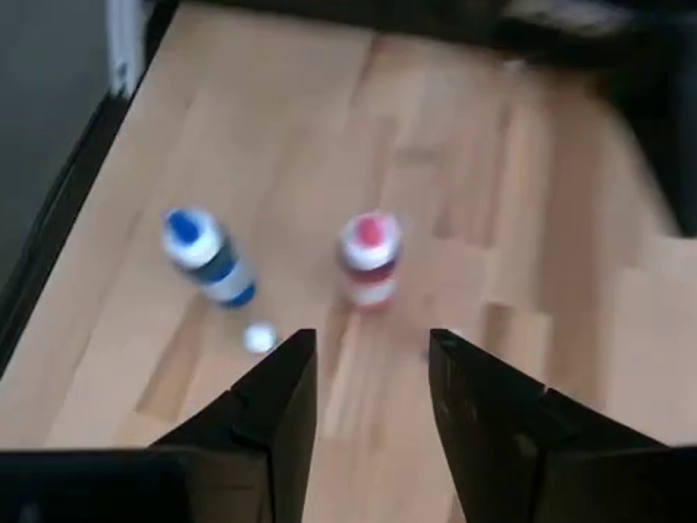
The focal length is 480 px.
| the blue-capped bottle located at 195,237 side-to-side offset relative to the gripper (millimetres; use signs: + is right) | -82 |
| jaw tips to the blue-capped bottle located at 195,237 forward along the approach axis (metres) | 0.142 |
